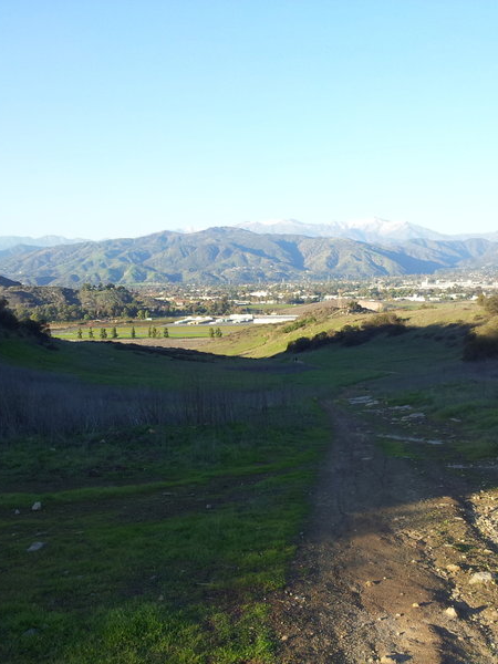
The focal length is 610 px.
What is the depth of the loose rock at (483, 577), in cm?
677.3
